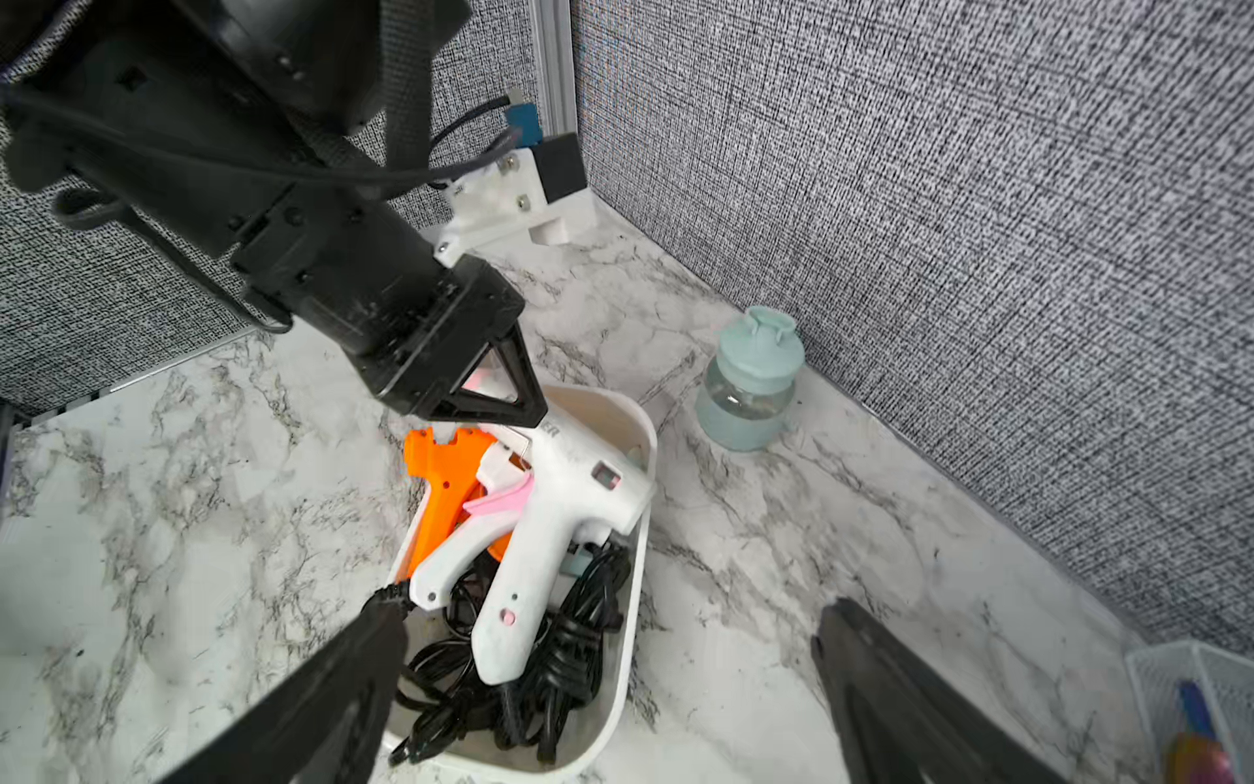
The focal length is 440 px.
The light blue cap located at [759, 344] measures 6.4 cm across.
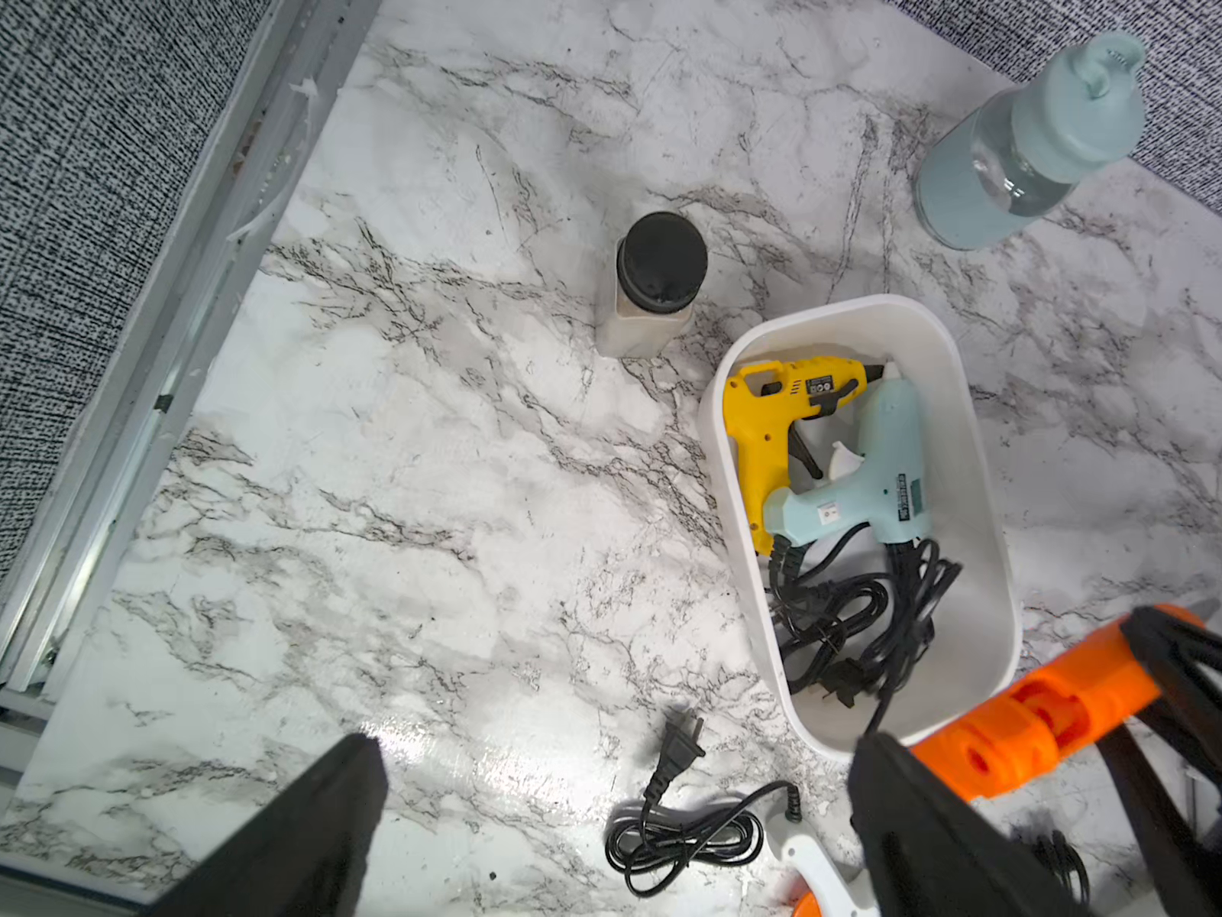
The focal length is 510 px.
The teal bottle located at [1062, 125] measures 6.8 cm across.
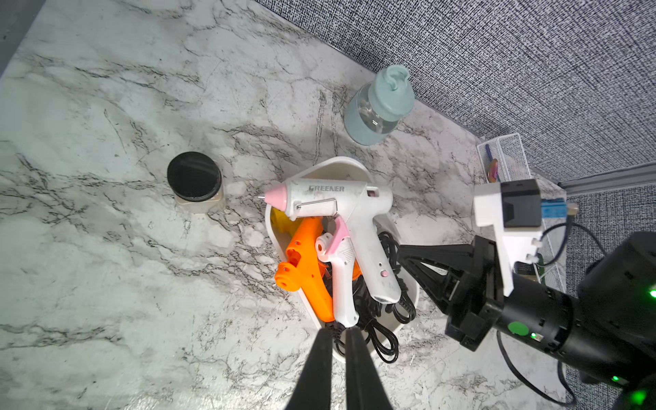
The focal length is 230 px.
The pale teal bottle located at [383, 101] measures 7.3 cm across.
